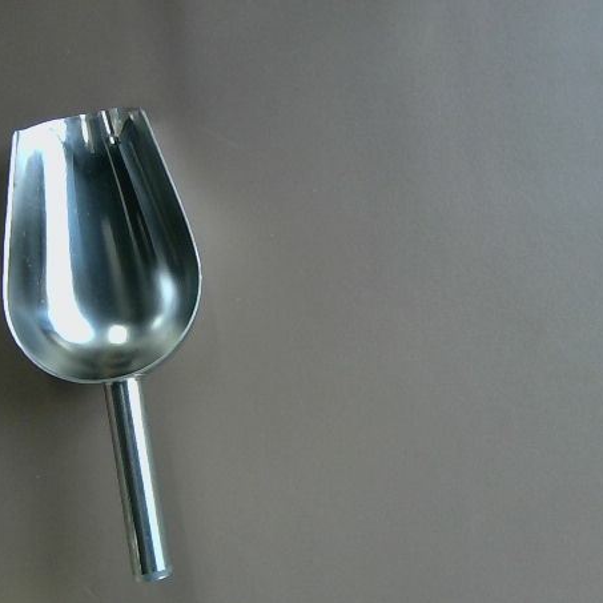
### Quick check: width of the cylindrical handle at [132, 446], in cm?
1.7 cm wide.

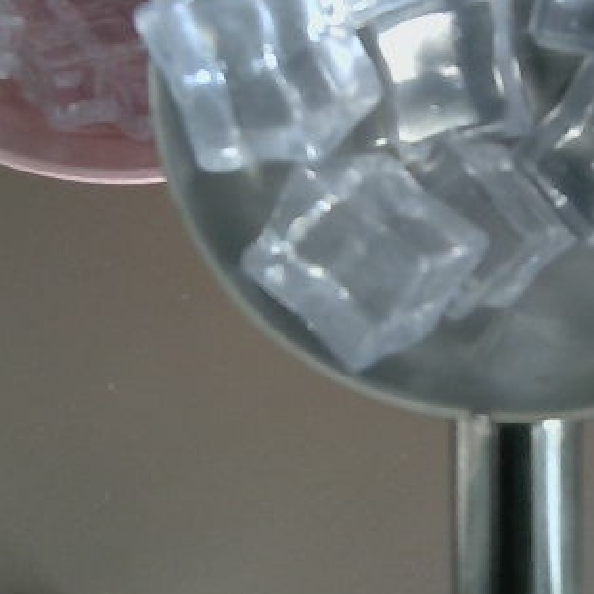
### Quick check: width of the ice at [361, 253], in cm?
2.9 cm wide.

